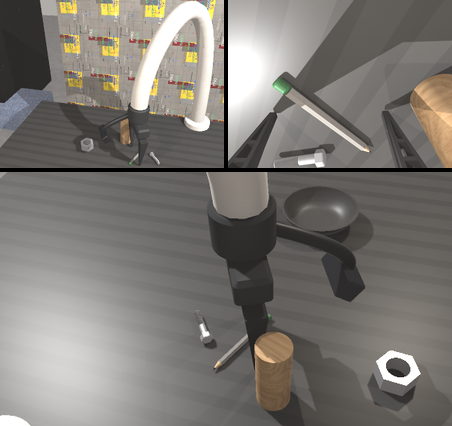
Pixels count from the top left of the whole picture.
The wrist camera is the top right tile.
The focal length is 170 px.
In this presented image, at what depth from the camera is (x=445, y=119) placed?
0.084 m

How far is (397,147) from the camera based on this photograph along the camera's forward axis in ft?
0.301

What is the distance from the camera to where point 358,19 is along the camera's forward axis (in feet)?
0.283

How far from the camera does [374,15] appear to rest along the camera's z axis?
8.5 centimetres

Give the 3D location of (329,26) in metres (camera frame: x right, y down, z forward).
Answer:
(-0.006, -0.030, 0.088)

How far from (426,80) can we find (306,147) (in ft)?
0.364

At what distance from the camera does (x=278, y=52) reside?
0.315 ft

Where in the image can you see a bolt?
(303, 160)

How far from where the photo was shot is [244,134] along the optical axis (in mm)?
137

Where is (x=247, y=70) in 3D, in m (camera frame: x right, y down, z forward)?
(-0.057, -0.008, 0.102)

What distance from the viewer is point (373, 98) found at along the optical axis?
0.116 metres

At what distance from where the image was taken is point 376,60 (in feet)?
0.327

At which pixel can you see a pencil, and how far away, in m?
[317,113], 0.115 m
